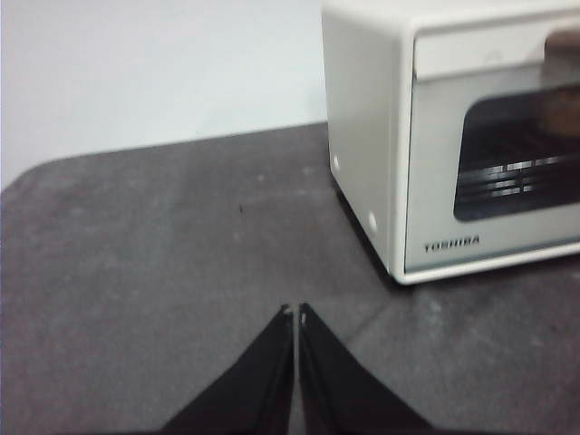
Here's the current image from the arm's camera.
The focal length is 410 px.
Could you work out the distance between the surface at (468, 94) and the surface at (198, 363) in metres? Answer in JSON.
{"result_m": 0.248}
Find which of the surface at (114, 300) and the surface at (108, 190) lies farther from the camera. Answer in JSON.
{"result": "surface at (108, 190)"}
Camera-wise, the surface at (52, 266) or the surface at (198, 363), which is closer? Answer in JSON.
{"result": "surface at (198, 363)"}
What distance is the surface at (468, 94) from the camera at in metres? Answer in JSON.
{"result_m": 0.235}
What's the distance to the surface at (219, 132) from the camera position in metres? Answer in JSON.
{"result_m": 0.711}
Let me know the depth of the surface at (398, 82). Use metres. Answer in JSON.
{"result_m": 0.229}
